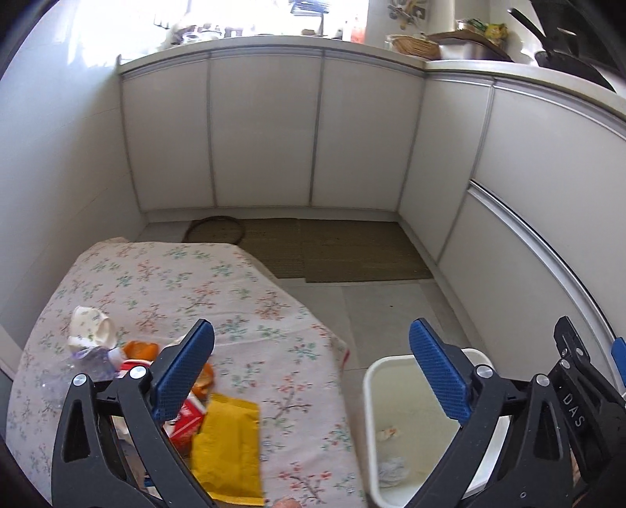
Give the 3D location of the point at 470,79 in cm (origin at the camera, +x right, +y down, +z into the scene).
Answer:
(46.7, -52.2, 45.2)

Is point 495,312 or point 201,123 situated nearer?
point 495,312

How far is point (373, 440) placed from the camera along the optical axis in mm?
208

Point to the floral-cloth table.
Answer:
(187, 281)

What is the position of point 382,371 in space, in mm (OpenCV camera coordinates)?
(95, 159, 296)

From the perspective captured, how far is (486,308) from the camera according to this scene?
507 mm

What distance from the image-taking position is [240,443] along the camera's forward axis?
184mm

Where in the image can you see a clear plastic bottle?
(74,367)

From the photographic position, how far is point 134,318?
29.7 centimetres

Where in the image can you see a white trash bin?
(370, 395)

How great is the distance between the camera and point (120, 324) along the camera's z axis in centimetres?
28.4

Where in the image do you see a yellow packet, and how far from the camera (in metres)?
[229, 449], 0.173 metres

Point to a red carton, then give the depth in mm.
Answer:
(187, 421), 175 mm

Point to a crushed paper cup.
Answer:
(91, 322)

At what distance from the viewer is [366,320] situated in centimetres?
67.5

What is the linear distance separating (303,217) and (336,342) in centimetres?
76.1

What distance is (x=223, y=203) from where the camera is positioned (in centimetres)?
95.3

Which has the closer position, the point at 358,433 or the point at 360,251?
the point at 358,433

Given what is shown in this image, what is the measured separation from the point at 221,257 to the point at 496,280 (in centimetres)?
63.9

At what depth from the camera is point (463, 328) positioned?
2.117 feet

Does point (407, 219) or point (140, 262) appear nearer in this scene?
point (140, 262)

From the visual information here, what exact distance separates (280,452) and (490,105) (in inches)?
32.48

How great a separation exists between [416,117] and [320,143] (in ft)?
1.33
